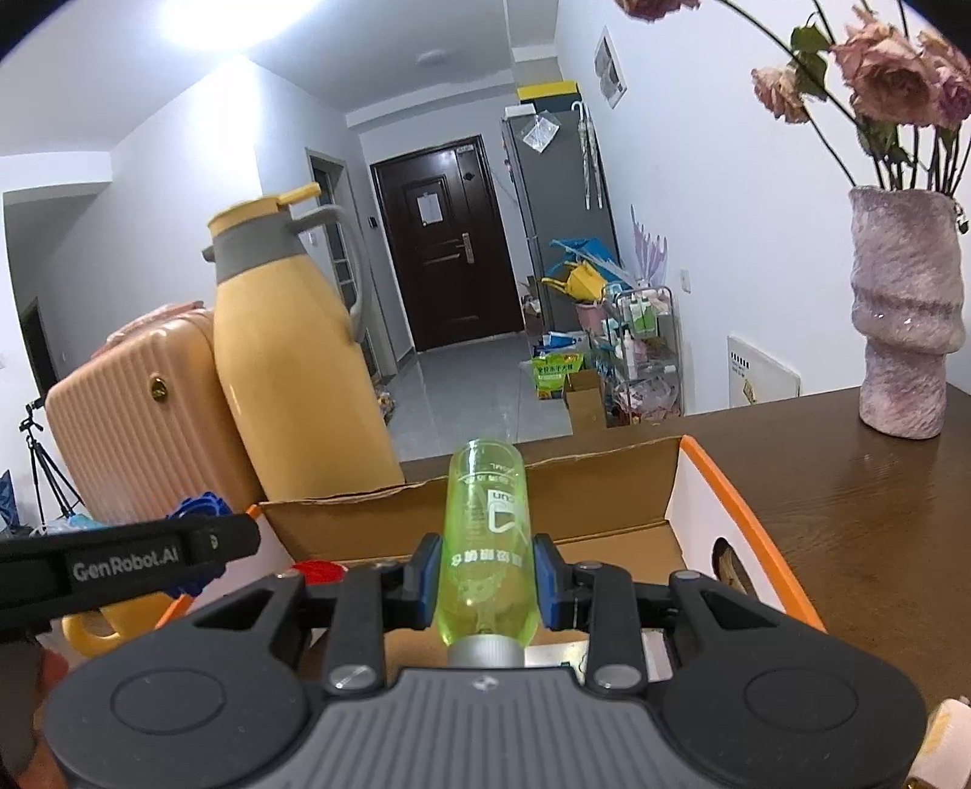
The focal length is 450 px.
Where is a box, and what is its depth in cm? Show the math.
Pixel: (584, 398)
Edge pixels: (566, 404), (602, 398)
Size in pixels = sqrt((602 - 566)^2 + (404 - 398)^2) = 36 px
Physical size ≈ 17.0 cm
Distance = focal length * physical size / size in pixels = 450 * 17.0 / 36 = 212.5 cm
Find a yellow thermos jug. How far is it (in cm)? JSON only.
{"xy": [291, 368], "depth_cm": 34.8}
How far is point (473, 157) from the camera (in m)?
3.90
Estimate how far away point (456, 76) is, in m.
3.19
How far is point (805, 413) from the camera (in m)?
0.40
